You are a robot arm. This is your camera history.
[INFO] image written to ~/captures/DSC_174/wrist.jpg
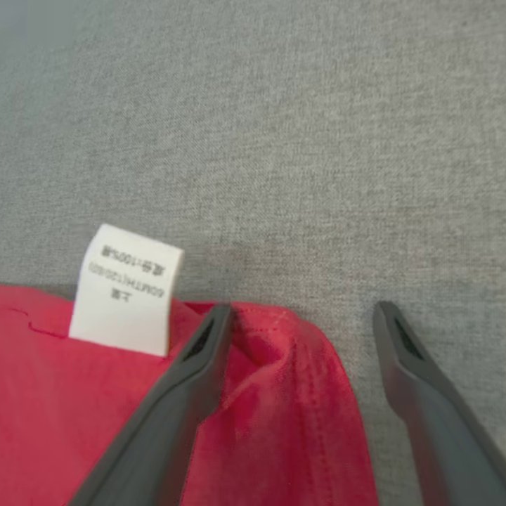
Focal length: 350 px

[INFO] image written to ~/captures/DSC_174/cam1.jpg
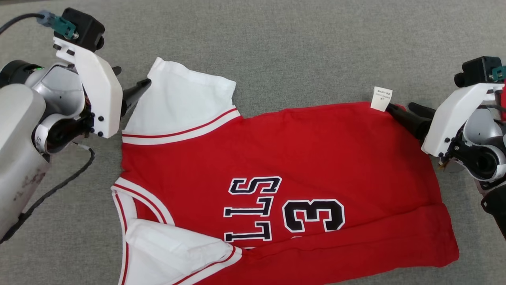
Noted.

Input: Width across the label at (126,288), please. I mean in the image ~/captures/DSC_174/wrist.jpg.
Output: 0.9 inches
